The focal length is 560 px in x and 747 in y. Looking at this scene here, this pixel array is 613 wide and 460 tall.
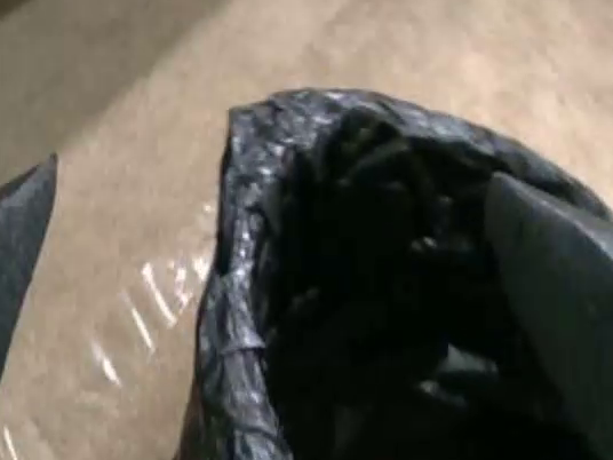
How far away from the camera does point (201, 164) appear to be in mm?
623

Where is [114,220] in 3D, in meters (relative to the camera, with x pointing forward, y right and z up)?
(0.539, -0.191, 0.007)

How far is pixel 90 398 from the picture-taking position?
0.453 m

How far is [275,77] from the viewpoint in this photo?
74.9 cm

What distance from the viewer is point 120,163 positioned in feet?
1.884

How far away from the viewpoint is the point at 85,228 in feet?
1.709

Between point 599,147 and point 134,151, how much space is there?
2.746 ft

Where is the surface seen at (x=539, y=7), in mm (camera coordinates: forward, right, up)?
(1253, 490, 358)

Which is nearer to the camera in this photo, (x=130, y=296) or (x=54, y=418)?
(x=54, y=418)

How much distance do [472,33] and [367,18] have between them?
24.6 centimetres

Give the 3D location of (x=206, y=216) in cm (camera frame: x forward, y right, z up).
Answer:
(59.3, -10.8, 1.1)

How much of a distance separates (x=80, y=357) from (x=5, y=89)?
243 millimetres

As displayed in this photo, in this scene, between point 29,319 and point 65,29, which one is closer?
point 29,319

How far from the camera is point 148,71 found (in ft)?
2.139

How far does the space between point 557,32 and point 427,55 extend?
0.433 m

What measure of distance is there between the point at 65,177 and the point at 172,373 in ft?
0.614

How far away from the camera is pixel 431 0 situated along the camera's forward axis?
3.459ft

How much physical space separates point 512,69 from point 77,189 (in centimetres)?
81.4

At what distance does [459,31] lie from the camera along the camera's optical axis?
1045mm

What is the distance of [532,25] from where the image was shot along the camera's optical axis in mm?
1192

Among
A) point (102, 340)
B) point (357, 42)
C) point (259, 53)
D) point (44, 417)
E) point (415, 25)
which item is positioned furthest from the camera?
point (415, 25)

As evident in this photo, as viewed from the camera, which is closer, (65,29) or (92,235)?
(92,235)

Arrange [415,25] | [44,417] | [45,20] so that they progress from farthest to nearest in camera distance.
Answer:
[415,25]
[45,20]
[44,417]
